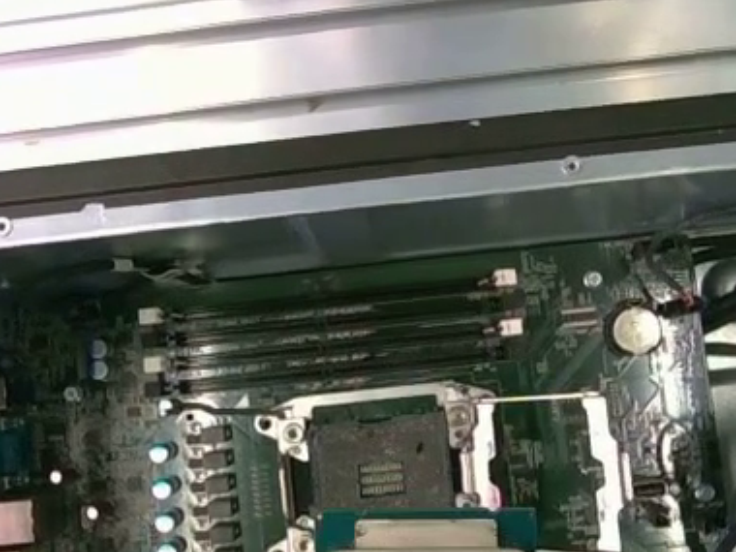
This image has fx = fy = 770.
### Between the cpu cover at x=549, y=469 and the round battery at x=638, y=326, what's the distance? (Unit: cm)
7.1

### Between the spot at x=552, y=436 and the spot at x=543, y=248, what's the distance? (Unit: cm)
8.0

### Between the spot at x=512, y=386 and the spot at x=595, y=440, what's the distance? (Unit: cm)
4.2

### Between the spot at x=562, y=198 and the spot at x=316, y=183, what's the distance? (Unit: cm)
9.7

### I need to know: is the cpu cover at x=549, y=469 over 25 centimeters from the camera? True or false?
true

